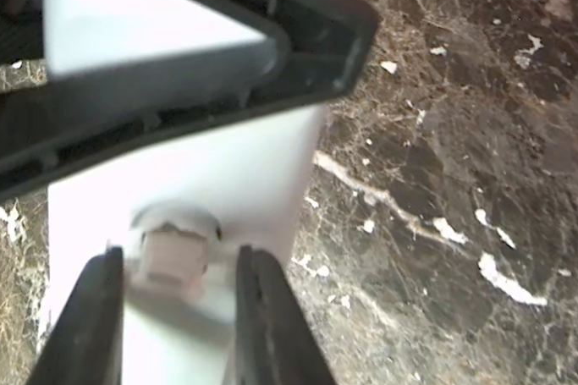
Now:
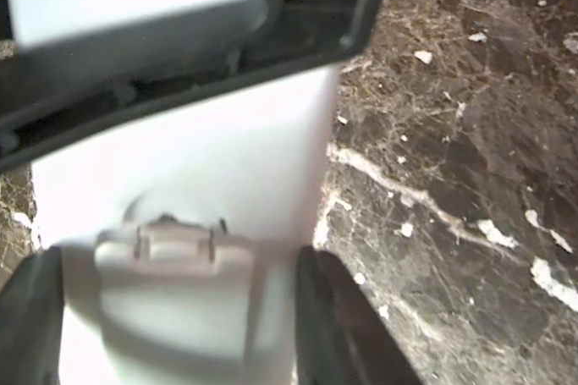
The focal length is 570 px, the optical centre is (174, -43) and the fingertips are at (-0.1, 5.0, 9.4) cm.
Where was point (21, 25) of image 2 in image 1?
[54, 56]
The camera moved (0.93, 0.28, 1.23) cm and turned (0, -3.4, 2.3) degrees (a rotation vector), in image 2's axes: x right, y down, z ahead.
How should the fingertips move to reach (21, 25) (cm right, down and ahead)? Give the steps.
In image 1: (54, 56)
Lens distortion: small
Without the rotation = (54, 56) rotated by (0, 3.4, -2.3) degrees = (93, 59)
Parallax in x = 93 − 21 = 72 px
Pixels from centre = 93 − 174 = -81 px
Depth = (focal length × move right − pixels from centre × move ahead) ÷ parallax = (570 × 0.93 − (-81) × 1.23) ÷ 72 = (530.1 − (-99.63)) ÷ 72 = 629.73 ÷ 72 = 8.7 cm
Right of the camera = (x − centre x) × depth ÷ focal length = (21 − 174) × 8.7 ÷ 570 = -2.3 cm
Down from the camera = (y − centre y) × depth ÷ focal length = (25 − (-43)) × 8.7 ÷ 570 = 1.0 cm
From the fingertips = (right, down, depth) − fingertips = (-2.3, 1.0, 8.7) − (-0.1, 5.0, 9.4) = (-2.2, -4.0, -0.7) cm
Between the fingers? no
